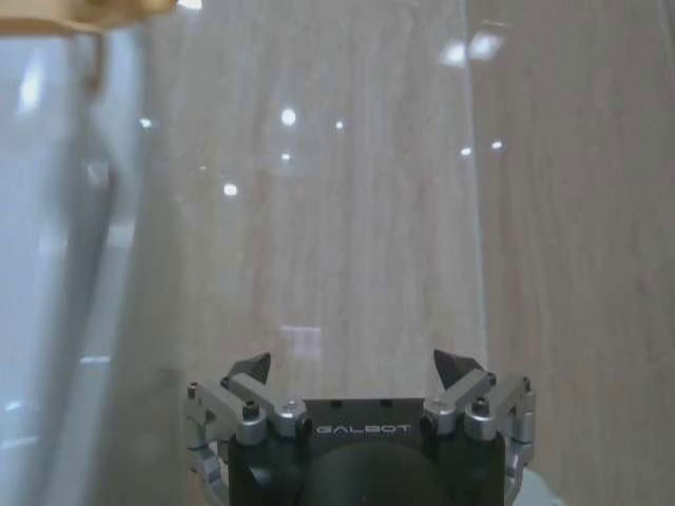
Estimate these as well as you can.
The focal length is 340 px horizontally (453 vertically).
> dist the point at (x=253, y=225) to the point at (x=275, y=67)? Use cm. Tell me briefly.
Estimated: 14.2 centimeters.
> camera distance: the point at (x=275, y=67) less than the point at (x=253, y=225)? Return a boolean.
False
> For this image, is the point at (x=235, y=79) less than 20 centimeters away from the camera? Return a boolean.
False
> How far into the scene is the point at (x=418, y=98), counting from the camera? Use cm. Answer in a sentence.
It's roughly 39.1 centimeters from the lens.
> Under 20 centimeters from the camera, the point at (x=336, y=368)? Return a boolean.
False
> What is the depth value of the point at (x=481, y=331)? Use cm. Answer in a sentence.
Its depth is about 33.0 centimeters.
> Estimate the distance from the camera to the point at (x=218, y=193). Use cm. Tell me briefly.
Looks like 32.1 centimeters.
